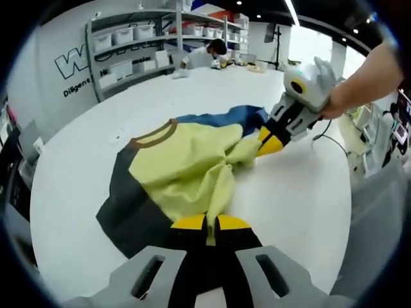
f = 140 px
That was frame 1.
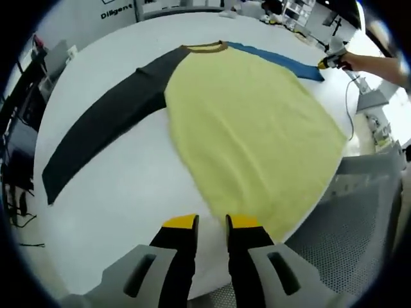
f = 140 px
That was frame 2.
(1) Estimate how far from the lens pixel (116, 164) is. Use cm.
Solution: Looks like 15.3 cm.
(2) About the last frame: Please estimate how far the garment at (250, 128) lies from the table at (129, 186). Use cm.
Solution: About 18.3 cm apart.
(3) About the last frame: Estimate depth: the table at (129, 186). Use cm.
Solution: It's about 14.5 cm away.
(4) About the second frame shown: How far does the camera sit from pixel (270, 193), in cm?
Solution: 15.8 cm, roughly.
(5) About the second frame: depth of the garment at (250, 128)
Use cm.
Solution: Somewhere near 19.1 cm.
